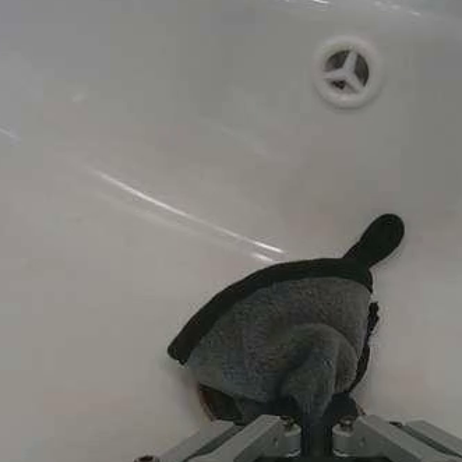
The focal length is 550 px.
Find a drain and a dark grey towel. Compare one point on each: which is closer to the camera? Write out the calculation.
Drain: pixel (346, 60), depth ≈ 21.9 cm
Dark grey towel: pixel (278, 342), depth ≈ 19.3 cm
Compare the depths: 19.3 < 21.9
Answer: dark grey towel
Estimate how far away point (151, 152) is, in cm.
26.3
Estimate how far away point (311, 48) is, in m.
0.221
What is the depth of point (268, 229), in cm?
26.4
